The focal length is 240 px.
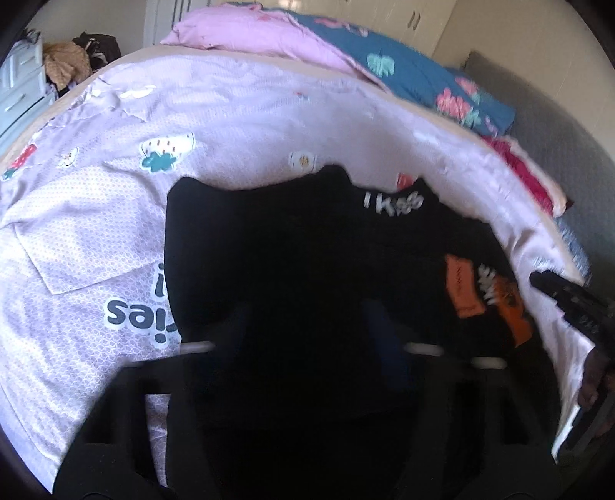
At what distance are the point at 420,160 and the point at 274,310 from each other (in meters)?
0.370

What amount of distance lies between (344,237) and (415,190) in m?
0.142

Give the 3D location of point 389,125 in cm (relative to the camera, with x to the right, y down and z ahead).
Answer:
(16.6, -24.4, 41.7)

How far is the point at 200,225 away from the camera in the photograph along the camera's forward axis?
0.152 metres

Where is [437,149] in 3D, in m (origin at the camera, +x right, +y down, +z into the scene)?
(0.278, -0.203, 0.420)

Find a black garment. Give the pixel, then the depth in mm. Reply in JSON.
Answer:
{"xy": [288, 238], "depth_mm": 168}

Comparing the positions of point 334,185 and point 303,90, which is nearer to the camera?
point 334,185

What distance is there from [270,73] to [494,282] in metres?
0.530

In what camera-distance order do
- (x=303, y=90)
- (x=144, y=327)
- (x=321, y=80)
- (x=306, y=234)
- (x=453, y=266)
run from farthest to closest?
(x=321, y=80) → (x=303, y=90) → (x=453, y=266) → (x=306, y=234) → (x=144, y=327)

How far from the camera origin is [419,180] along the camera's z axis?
267 millimetres

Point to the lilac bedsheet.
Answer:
(96,230)

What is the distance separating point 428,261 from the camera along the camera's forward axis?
201mm

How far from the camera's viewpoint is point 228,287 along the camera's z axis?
13.3cm

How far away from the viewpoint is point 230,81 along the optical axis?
13.33 inches

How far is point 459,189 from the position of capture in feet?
1.159

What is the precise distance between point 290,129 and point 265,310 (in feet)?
0.815

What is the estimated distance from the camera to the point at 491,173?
0.493 m

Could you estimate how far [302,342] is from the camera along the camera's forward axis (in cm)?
12.7

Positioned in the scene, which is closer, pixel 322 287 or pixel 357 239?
pixel 322 287
